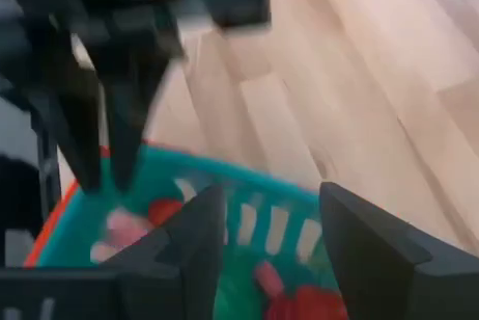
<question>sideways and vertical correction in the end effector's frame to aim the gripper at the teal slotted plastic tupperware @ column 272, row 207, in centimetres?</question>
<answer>right 0.8 centimetres and down 7.3 centimetres</answer>
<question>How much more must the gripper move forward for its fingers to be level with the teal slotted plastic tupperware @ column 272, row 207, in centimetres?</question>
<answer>10.4 centimetres</answer>
